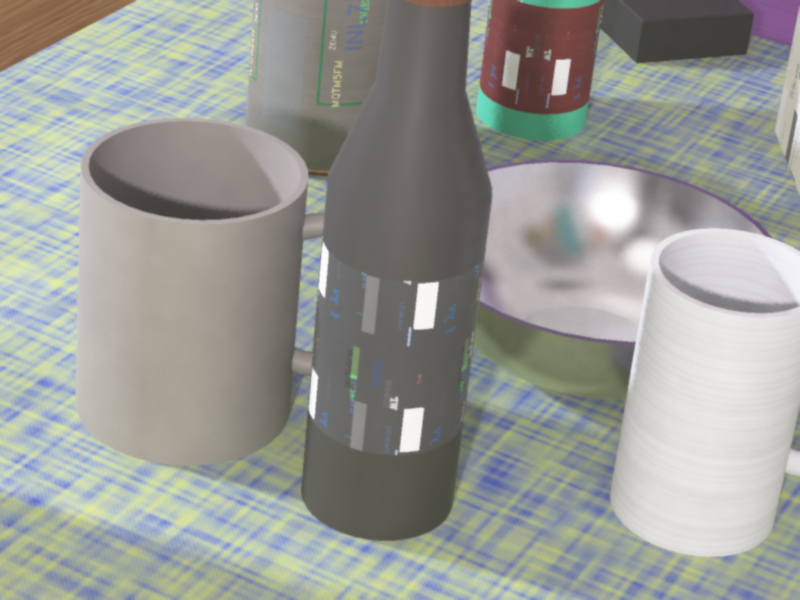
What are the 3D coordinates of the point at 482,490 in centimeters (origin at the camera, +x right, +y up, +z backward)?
(3.3, -7.6, -87.9)

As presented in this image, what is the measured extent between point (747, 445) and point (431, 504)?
121mm

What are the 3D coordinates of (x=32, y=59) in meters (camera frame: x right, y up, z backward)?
(-0.195, 0.128, -1.179)

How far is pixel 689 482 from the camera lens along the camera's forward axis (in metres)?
0.839

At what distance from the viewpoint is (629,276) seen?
101.1 centimetres

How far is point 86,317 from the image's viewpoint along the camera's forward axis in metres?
0.866

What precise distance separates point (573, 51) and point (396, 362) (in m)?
0.370

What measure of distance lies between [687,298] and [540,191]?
0.216 meters

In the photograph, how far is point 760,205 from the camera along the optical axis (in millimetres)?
1112

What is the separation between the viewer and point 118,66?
1.181 meters

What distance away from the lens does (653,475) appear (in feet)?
2.776

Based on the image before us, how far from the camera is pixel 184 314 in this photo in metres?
0.839

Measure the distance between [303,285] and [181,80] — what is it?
215 millimetres

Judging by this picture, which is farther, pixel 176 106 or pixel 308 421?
pixel 176 106

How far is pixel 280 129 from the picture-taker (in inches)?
42.66

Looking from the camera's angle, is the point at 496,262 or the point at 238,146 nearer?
the point at 238,146

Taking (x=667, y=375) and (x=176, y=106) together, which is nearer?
(x=667, y=375)
